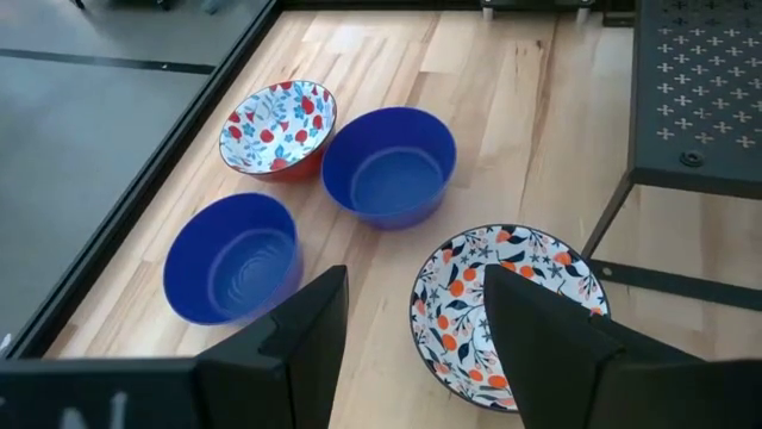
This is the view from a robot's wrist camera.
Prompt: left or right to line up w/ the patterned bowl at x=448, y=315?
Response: Right.

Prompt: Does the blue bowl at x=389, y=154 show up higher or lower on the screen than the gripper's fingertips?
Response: Higher.

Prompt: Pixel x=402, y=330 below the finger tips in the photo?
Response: Yes.

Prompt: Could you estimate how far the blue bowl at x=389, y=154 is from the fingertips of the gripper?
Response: About 29.4 cm.

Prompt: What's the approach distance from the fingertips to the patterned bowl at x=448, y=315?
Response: About 14.5 cm.

